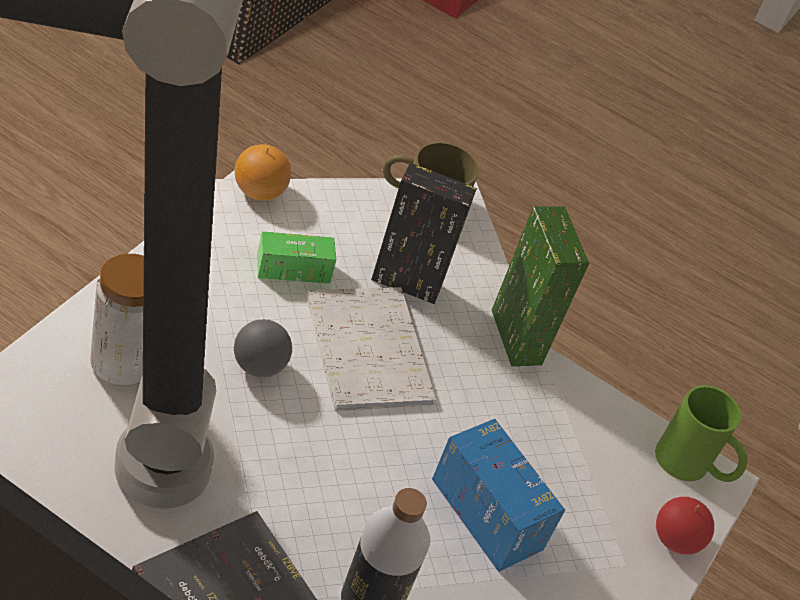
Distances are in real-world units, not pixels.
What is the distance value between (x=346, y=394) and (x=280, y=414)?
8.1 centimetres

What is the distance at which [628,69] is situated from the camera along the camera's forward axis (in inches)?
148.40

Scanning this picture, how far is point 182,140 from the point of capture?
1.079 metres

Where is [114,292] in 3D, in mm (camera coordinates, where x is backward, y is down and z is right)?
(-1408, -8, -295)

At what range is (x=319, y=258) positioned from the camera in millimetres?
1652

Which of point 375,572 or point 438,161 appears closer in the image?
point 375,572

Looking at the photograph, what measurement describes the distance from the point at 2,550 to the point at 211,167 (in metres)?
0.348

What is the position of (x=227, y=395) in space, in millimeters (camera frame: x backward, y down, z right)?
(-1536, 108, -195)

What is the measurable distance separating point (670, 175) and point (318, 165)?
0.928 meters

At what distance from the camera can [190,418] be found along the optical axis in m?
1.342

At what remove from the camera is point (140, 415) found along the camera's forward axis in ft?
4.393

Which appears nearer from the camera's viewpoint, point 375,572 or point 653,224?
point 375,572

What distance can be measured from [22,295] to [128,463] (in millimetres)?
1447

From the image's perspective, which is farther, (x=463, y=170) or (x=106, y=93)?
(x=106, y=93)

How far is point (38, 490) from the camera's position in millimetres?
1400

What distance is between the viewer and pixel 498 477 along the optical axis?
143.9 cm

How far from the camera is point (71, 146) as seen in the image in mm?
3078
